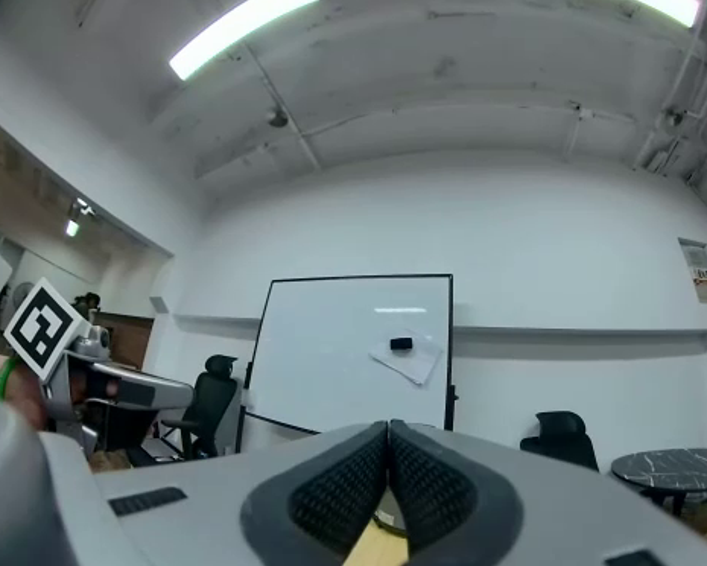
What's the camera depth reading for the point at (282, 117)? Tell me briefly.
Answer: Around 1.6 meters.
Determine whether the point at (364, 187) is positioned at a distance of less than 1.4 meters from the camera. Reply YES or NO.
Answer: NO
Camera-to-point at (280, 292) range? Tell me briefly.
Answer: Maybe 1.5 meters.
